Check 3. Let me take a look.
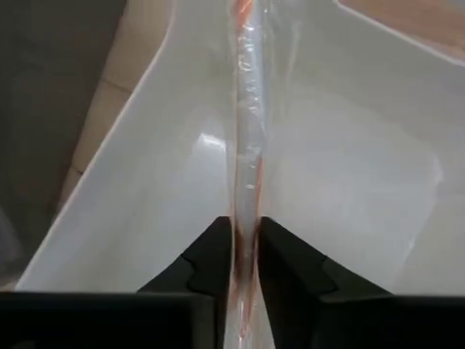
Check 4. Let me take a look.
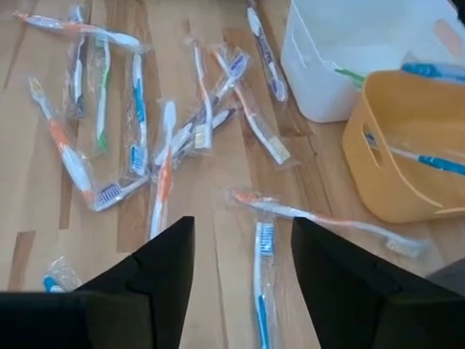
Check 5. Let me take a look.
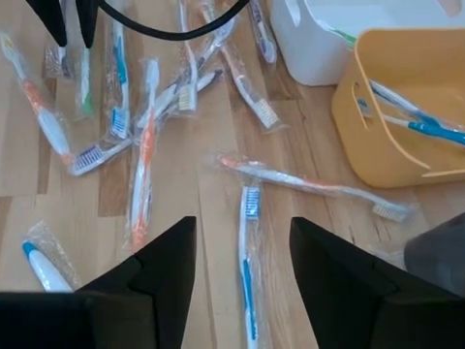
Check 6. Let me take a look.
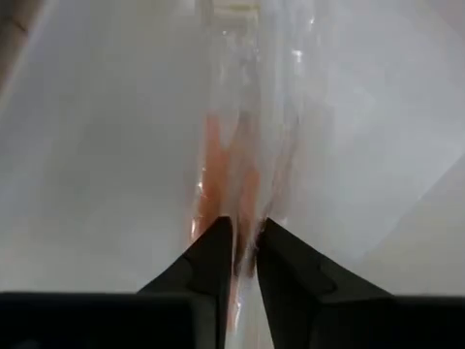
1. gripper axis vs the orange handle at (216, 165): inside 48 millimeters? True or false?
true
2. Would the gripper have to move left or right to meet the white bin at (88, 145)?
left
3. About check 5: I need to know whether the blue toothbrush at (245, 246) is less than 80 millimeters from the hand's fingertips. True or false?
false
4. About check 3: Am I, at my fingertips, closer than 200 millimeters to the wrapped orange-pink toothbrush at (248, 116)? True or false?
true
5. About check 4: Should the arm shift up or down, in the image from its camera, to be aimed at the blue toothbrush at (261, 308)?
down
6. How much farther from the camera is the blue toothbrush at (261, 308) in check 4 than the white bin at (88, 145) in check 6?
152 millimeters
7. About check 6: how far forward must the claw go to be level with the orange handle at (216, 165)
around 10 millimeters
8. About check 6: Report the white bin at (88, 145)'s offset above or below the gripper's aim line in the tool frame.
26 millimeters up
